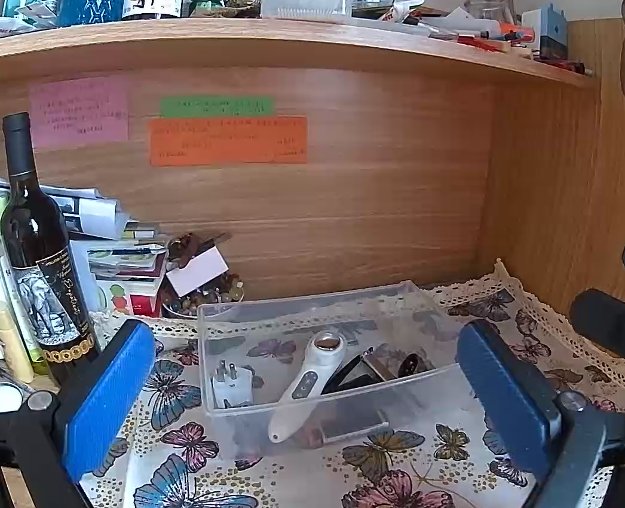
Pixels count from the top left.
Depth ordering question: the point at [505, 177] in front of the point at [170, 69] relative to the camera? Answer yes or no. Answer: No.
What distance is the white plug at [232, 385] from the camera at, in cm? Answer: 33.0
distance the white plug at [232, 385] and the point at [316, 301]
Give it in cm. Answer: 14.0
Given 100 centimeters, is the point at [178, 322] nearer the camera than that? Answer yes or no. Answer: Yes.
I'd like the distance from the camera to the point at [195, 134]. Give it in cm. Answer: 43.4
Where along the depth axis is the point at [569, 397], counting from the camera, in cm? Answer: 6.6
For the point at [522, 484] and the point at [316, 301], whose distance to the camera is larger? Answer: point at [316, 301]
